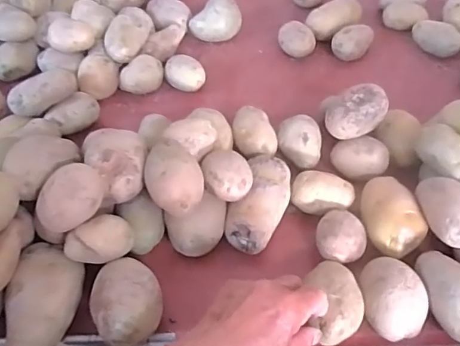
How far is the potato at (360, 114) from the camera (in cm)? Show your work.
Opposite edges: (325, 111), (387, 111)
Physical size ≈ 7.3 cm
Size in the image = 387 - 325 = 62 px
Focal length ≈ 470 px
Distance from the camera = focal length * physical size / size in the image = 470 * 7.3 / 62 = 55.3 cm
